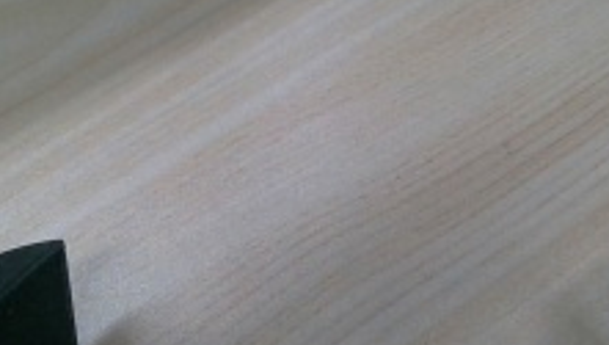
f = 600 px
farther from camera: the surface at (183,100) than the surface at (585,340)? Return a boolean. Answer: True
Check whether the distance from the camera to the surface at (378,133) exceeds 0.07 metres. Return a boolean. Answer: True
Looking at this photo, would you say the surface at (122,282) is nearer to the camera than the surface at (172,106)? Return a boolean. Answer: True
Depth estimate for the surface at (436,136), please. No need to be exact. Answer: Somewhere near 0.17 metres.
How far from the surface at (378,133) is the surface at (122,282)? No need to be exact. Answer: It's about 0.08 metres.
